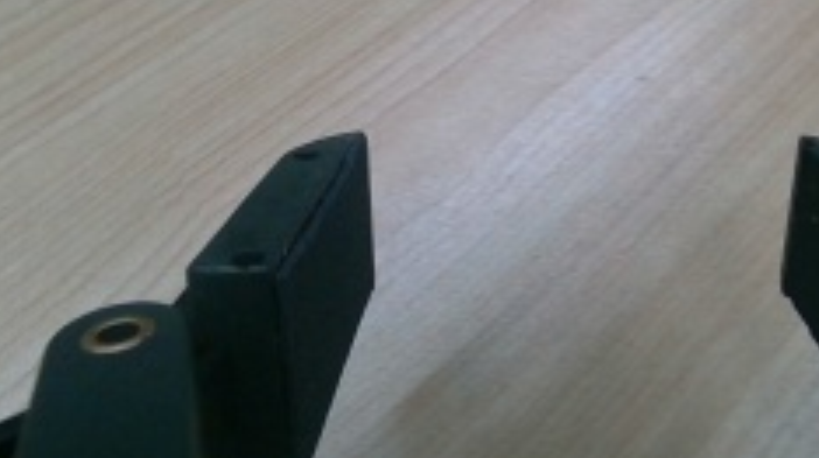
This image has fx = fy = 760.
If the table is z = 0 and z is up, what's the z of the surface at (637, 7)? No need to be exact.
0 inches
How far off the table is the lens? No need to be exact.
5 inches
